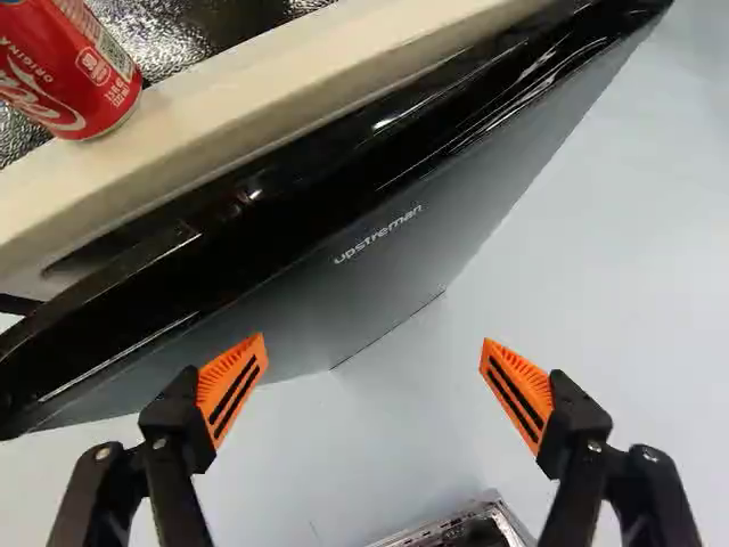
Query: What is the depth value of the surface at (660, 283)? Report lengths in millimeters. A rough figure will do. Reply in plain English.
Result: The surface at (660, 283) sits about 879 millimeters away.
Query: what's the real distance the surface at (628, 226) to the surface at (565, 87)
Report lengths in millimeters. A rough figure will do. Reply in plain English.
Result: Approximately 1071 millimeters.
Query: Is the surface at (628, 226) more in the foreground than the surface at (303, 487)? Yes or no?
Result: no
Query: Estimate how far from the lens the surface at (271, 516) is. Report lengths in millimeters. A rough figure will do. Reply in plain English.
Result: Its depth is about 771 millimeters.
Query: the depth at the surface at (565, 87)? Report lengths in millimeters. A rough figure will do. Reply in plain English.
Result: It's about 177 millimeters away.
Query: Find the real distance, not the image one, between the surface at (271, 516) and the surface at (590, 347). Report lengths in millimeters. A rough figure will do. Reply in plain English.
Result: About 1079 millimeters, straight-line.
